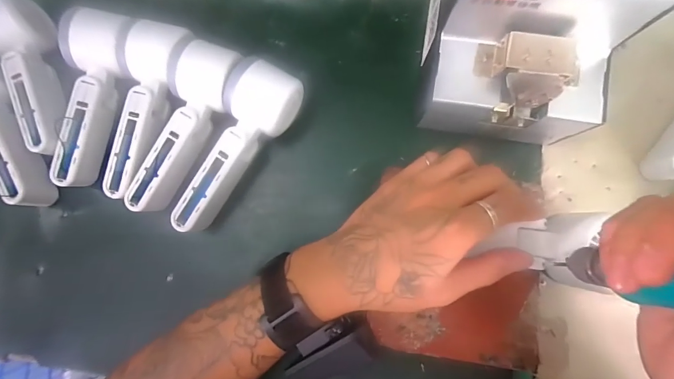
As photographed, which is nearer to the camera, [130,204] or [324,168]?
[130,204]

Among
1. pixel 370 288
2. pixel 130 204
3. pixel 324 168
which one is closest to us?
pixel 370 288

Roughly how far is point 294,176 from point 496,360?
0.228 meters

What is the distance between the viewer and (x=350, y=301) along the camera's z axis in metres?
0.243

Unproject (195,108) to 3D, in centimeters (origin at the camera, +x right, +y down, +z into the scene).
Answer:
(-12.7, -7.2, 31.0)

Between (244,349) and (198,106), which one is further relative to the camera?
(198,106)

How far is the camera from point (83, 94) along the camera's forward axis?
12.17 inches

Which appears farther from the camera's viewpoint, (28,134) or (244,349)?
(28,134)

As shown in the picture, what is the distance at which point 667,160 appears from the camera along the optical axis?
0.290 metres

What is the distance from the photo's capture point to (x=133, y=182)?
1.003ft

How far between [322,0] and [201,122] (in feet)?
0.567

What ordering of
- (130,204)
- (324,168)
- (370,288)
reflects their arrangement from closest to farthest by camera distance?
1. (370,288)
2. (130,204)
3. (324,168)

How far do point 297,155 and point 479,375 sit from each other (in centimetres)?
25.5

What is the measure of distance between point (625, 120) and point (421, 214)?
0.812ft

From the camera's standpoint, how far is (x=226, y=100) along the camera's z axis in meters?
0.308

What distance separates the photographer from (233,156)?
30.4 centimetres

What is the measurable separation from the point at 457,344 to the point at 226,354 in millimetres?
172

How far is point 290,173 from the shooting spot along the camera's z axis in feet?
1.132

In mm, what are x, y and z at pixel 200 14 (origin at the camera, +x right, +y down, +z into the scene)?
(-133, -171, 335)

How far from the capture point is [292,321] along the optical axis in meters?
0.245

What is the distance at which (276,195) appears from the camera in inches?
13.57

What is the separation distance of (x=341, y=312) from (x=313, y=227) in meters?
0.122

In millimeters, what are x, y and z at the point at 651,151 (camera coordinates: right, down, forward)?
(279, -35, 318)
